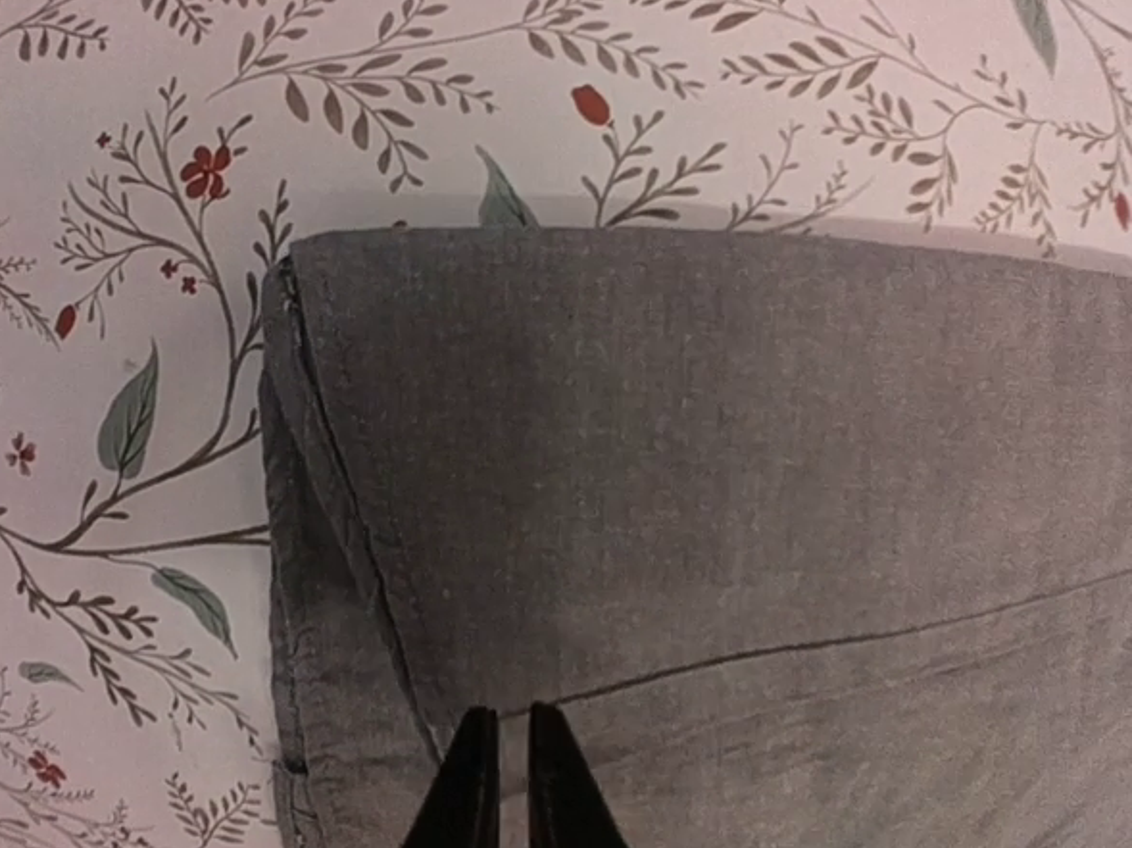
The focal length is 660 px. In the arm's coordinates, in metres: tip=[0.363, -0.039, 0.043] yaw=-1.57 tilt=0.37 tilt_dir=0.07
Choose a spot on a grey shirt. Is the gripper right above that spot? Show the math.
Grey shirt: at (710, 447)
Where the gripper would land: (518, 638)
Offset right in the picture ≈ 0.038 m
Offset up in the picture ≈ 0.039 m
Picture right, in the arm's axes = (cos(yaw), sin(yaw)) = (cos(-1.57), sin(-1.57)) = (0.001, -1.000)
Picture up, in the arm's axes = (-sin(yaw), cos(yaw)) = (1.000, 0.001)
Move = offset right · picture right + offset up · picture up = 0.038 · (0.001, -1.000) + 0.039 · (1.000, 0.001) = (0.039, -0.038) m
Target = tip + move = (0.363, -0.039) + (0.039, -0.038) = (0.402, -0.077) m
Length of the move = √(0.039² + (-0.038)²) = 0.054 m
Lined up (within 0.02 m)? 0.054 ≥ 0.02, so no
